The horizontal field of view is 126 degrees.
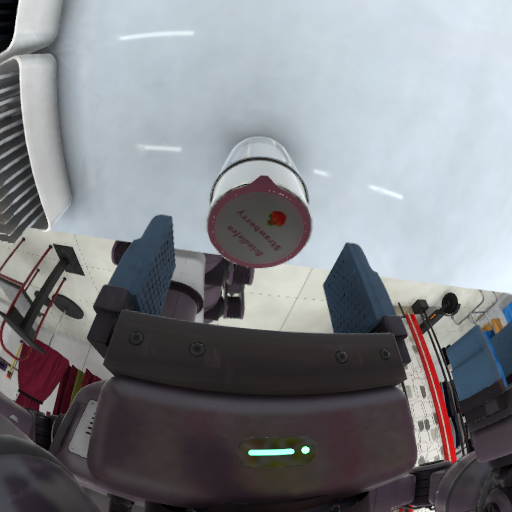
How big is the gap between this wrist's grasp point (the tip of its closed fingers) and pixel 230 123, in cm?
16.4

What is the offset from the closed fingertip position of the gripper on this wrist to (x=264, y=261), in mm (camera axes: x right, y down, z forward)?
(6, 5, 41)

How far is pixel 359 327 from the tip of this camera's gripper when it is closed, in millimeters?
68

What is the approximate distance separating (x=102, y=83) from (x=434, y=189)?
44.4cm

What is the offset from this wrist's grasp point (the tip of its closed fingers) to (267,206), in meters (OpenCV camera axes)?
(0.006, -0.030, 0.009)

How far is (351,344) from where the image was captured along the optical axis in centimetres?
6.8

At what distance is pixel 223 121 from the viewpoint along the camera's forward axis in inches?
8.41

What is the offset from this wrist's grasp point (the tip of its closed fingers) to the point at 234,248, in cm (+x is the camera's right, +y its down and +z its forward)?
(-1.6, -0.4, 3.3)

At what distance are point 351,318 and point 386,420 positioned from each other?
0.061 meters

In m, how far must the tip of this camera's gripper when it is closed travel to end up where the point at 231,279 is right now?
0.627

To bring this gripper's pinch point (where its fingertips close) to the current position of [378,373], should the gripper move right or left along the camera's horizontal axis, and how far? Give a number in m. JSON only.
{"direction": "right", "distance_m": 0.038}

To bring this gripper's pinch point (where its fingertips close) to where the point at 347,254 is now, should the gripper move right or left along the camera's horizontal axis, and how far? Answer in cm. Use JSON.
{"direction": "right", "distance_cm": 5.0}

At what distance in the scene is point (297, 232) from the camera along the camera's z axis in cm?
15.4

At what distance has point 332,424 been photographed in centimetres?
4.7

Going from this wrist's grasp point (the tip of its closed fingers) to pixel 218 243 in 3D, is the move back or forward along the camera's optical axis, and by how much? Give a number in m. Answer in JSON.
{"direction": "forward", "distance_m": 0.030}

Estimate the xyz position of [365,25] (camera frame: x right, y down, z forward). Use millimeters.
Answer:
(109, -230, 130)

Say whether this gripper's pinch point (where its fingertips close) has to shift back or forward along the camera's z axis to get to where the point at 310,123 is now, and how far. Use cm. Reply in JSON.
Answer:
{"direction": "forward", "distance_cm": 8.2}

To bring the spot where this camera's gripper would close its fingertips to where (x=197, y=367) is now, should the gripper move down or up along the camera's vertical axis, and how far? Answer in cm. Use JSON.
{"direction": "down", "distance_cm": 3.0}

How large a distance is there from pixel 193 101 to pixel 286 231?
0.563 feet

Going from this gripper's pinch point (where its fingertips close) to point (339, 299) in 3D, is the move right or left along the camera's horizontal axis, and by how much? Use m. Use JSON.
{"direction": "right", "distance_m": 0.046}
